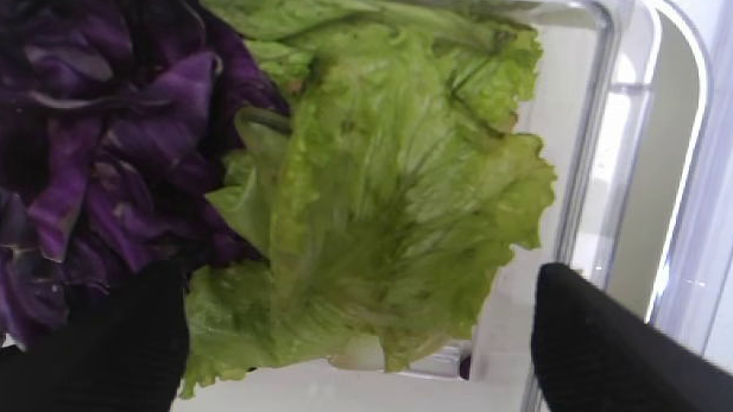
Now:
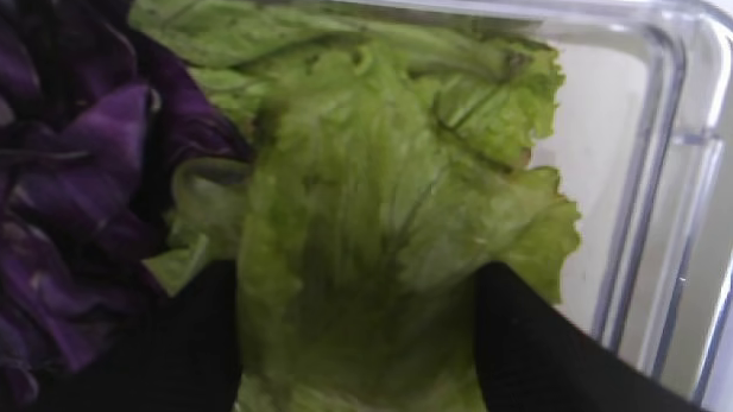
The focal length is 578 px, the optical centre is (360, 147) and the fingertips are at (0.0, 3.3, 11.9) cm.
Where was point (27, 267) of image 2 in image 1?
[112, 200]
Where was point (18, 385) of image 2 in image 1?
[95, 299]
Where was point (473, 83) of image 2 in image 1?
[469, 55]
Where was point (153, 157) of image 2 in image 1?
[215, 111]
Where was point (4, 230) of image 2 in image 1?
[95, 169]
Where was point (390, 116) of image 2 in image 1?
[415, 84]
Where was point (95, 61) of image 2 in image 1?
[172, 33]
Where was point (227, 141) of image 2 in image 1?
[272, 101]
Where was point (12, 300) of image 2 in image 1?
[94, 232]
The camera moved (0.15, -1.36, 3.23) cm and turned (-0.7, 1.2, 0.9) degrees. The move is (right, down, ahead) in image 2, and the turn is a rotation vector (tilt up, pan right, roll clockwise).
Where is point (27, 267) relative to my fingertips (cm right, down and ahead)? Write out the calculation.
Match in image 1: (112, 200)
Lens distortion: small
With the camera's turn undone = (112, 200) rotated by (0.7, -1.2, -0.9) degrees = (99, 197)
Parallax in x = 99 - 27 = 72 px
Pixels from centre = 99 - 360 = -261 px
Depth = (focal length * move right - pixels from centre * move ahead) / parallax = (578 * 0.15 - (-261) * 3.23) / 72 = (86.7 - (-843.03)) / 72 = 929.73 / 72 = 12.9 cm
Right of the camera = (x - centre x) * depth / focal length = (27 - 360) * 12.9 / 578 = -7.4 cm
Down from the camera = (y - centre y) * depth / focal length = (267 - 147) * 12.9 / 578 = 2.7 cm
From the fingertips = (right, down, depth) - fingertips = (-7.4, 2.7, 12.9) - (0.0, 3.3, 11.9) = (-7.4, -0.6, 1.0) cm
Is that point where the fingertips would close? no
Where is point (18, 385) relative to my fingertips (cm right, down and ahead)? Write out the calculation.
Match in image 1: (95, 299)
Lens distortion: small
With the camera's turn undone = (95, 299) rotated by (0.7, -1.2, -0.9) degrees = (83, 297)
Parallax in y = 297 - 385 = -88 px
Pixels from centre = 297 - 147 = 150 px
Depth = (focal length * move down - pixels from centre * move ahead) / parallax = (578 * (-1.36) - 150 * 3.23) / (-88) = (-786.08 - 484.5) / (-88) = -1270.58 / (-88) = 14.4 cm
Right of the camera = (x - centre x) * depth / focal length = (18 - 360) * 14.4 / 578 = -8.5 cm
Down from the camera = (y - centre y) * depth / focal length = (385 - 147) * 14.4 / 578 = 5.9 cm
From the fingertips = (right, down, depth) - fingertips = (-8.5, 5.9, 14.4) - (0.0, 3.3, 11.9) = (-8.5, 2.6, 2.5) cm
Is that point where the fingertips would close? no
